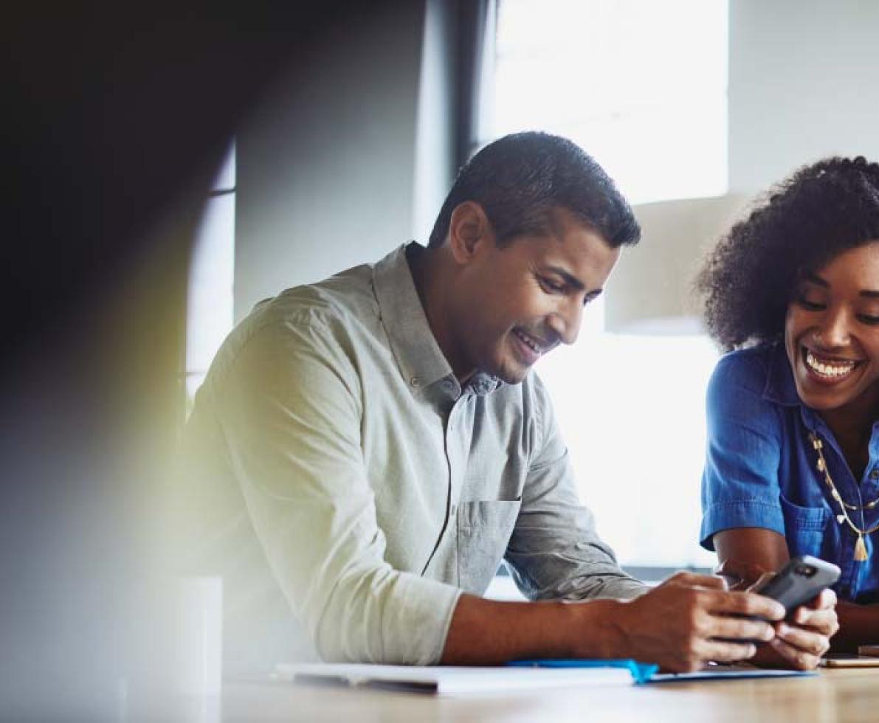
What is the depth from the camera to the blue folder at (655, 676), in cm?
129.4
